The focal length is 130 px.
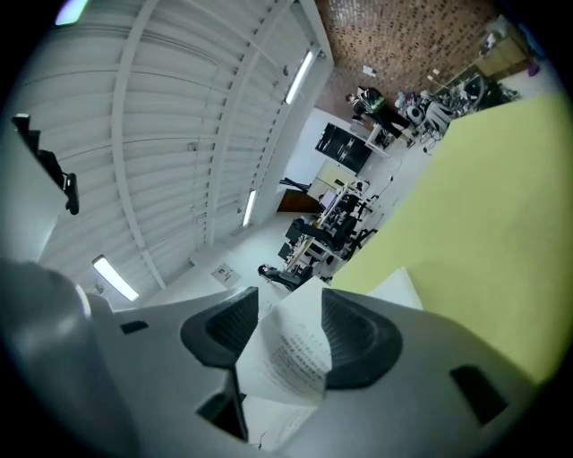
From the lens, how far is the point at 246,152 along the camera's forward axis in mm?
2815

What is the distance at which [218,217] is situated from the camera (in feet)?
10.550

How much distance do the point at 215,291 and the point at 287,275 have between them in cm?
187.8

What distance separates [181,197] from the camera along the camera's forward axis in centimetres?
200.1

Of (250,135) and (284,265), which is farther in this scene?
(284,265)

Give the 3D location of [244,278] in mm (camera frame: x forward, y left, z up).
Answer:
(3286, 1126, -1444)

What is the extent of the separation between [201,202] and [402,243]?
10.268ft

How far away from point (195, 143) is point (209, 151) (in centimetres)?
33.9

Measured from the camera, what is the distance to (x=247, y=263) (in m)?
3.669

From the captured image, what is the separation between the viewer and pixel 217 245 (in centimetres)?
371.9

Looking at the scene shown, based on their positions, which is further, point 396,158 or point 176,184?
point 396,158

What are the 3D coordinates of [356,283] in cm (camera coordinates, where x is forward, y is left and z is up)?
(32.5, -18.7, -16.2)

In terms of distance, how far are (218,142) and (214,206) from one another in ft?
4.271

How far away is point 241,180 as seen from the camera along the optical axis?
3.296 meters

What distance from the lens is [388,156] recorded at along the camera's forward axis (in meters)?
3.011

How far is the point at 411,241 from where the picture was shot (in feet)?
0.718

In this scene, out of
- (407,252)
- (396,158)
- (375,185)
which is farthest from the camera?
(375,185)
